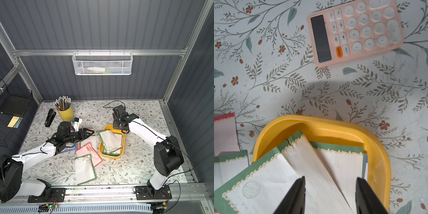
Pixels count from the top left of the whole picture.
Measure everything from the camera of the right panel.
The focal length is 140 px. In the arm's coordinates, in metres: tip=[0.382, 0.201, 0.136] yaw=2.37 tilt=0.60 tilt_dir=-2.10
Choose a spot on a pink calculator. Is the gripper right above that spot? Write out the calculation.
Pink calculator: at (354, 28)
Spot straight below the gripper: (345, 154)
Gap right in the image ≈ 0.015 m
Gap up in the image ≈ 0.181 m
Image right, in the arm's axes = (cos(yaw), sin(yaw)) = (cos(2.37), sin(2.37)) = (-0.717, 0.697)
Image up, in the arm's axes = (-sin(yaw), cos(yaw)) = (-0.697, -0.717)
Move = gap right × image right + gap up × image up = 0.015 × (-0.717, 0.697) + 0.181 × (-0.697, -0.717) = (-0.137, -0.119) m
New position = tip + move = (0.382, 0.201) + (-0.137, -0.119) = (0.245, 0.082) m
Distance to move = √((-0.137)² + (-0.119)²) = 0.181 m
Lined up (within 0.02 m)? 0.181 ≥ 0.02, so no
